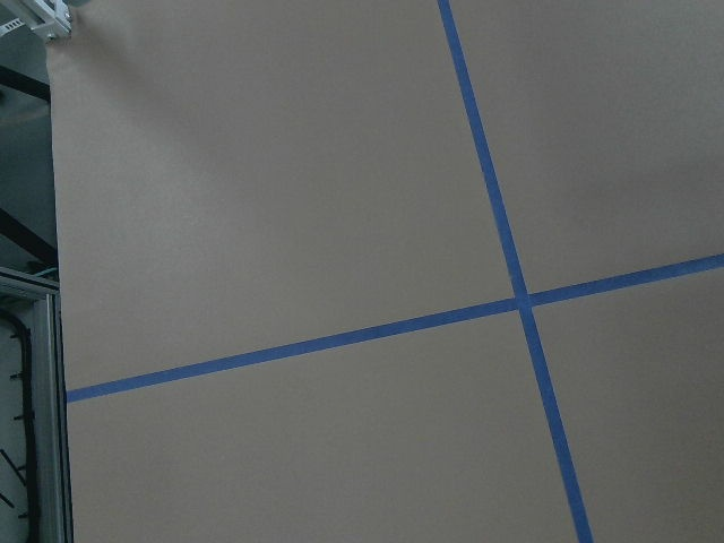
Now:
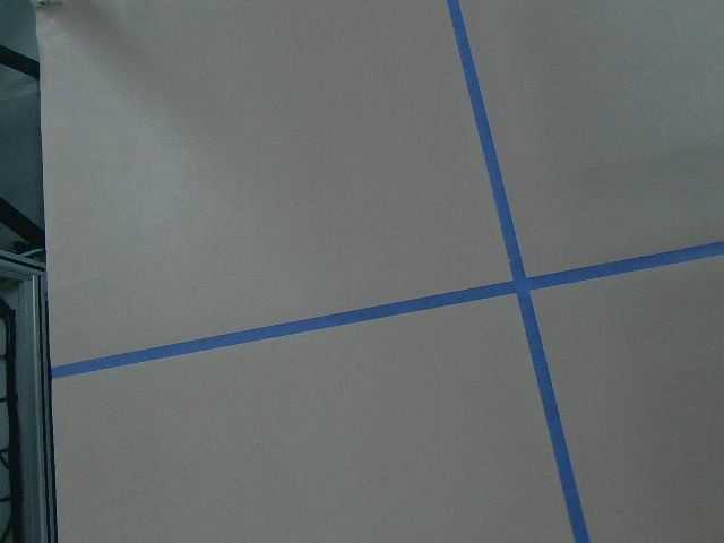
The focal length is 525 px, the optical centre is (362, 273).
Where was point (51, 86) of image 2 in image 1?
[61, 117]
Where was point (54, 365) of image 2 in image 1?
[69, 389]
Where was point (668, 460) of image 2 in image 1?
[673, 474]
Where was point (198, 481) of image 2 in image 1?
[211, 501]
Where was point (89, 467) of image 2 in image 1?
[105, 489]
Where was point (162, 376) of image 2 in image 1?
[174, 398]
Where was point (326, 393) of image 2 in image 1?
[334, 412]
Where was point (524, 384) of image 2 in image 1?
[528, 399]
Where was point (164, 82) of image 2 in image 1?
[170, 110]
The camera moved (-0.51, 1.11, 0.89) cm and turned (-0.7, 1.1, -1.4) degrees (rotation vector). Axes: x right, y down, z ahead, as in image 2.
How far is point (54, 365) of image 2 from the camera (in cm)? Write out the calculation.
In image 1: (69, 389)
Lens distortion: small
With the camera's turn undone = (69, 389) rotated by (0.7, -1.1, 1.4) degrees = (54, 376)
Disparity in y = 376 - 365 = 11 px
Pixels from centre = 376 - 273 = 103 px
Depth = (focal length * move down - pixels from centre * move ahead) / disparity = (525 * 1.11 - 103 * 0.89) / 11 = (582.75 - 91.67) / 11 = 491.08 / 11 = 44.6 cm
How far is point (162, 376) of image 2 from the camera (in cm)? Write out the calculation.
In image 1: (174, 398)
Lens distortion: small
With the camera's turn undone = (174, 398) rotated by (0.7, -1.1, 1.4) degrees = (160, 387)
Disparity in y = 387 - 376 = 11 px
Pixels from centre = 387 - 273 = 114 px
Depth = (focal length * move down - pixels from centre * move ahead) / disparity = (525 * 1.11 - 114 * 0.89) / 11 = (582.75 - 101.46) / 11 = 481.29 / 11 = 43.8 cm
